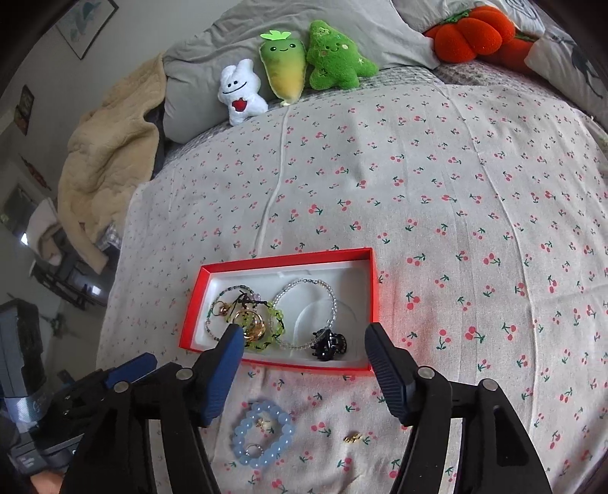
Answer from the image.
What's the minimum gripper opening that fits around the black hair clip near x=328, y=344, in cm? 2.5 cm
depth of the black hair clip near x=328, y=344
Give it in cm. 15.7 cm
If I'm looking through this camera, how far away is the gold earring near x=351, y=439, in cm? 15.2 cm
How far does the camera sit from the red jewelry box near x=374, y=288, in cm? 16.0 cm
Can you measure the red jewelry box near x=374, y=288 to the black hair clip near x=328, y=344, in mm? 51 mm
